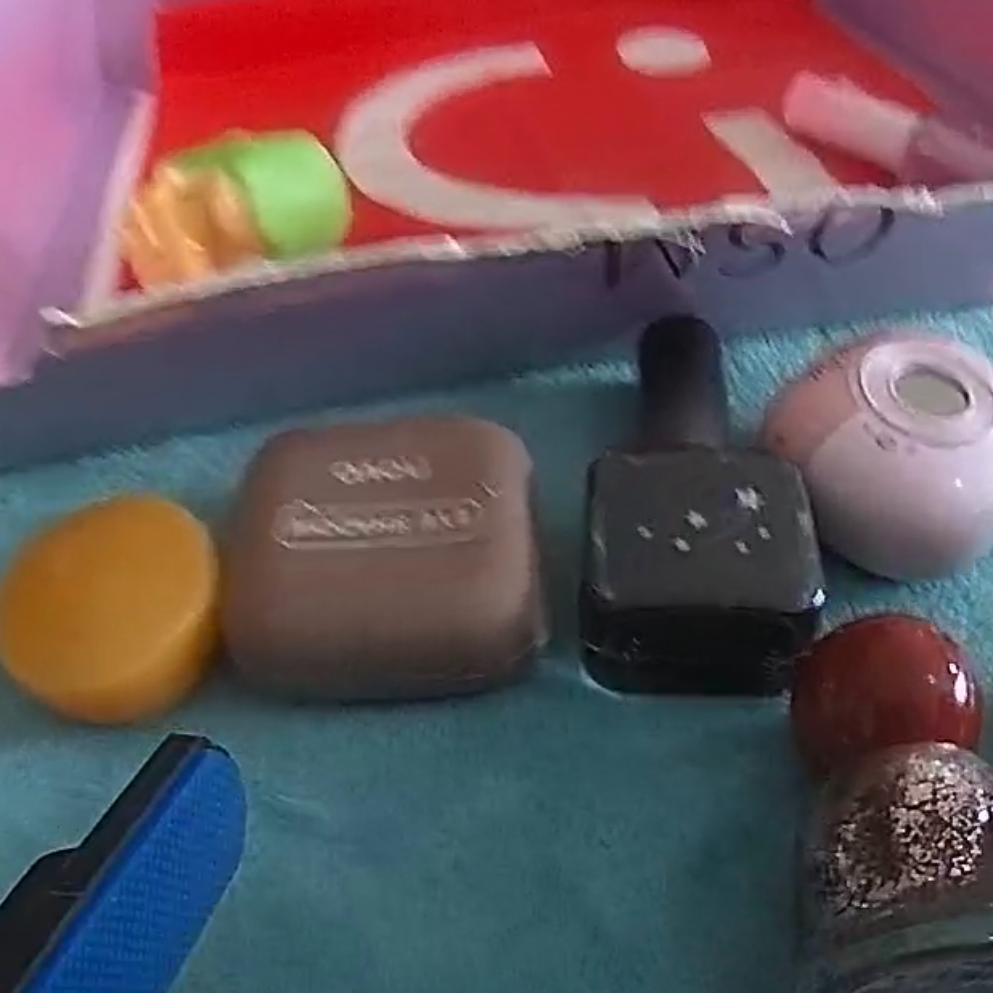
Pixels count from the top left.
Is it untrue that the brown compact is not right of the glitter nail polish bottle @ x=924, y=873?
no

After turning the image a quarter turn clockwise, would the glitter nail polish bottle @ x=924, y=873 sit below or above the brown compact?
below

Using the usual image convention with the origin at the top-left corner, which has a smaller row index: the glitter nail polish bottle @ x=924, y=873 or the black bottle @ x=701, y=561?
the black bottle

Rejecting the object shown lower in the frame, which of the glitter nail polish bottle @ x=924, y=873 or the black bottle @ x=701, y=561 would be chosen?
the black bottle

